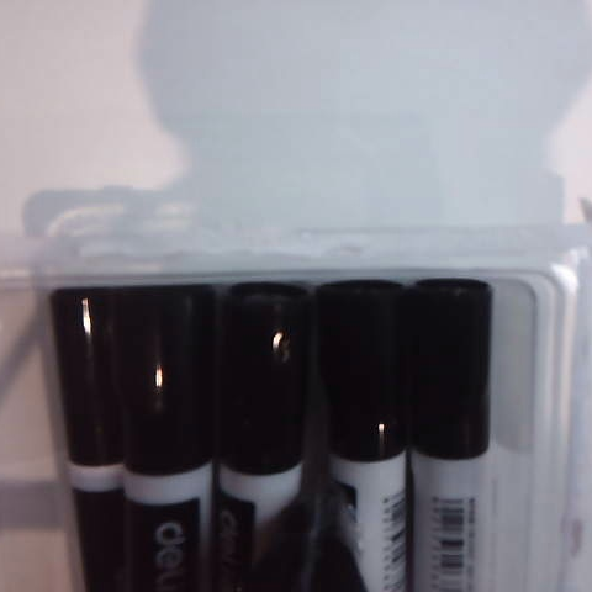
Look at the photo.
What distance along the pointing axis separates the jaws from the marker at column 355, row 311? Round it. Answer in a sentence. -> The gripper's remaining advance to be level with the marker at column 355, row 311 is 2 centimeters.
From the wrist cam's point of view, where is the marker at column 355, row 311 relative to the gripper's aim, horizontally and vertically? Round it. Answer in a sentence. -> The lateral and vertical move bringing the gripper in line with the marker at column 355, row 311 is 1 centimeter to the right and 3 centimeters up.
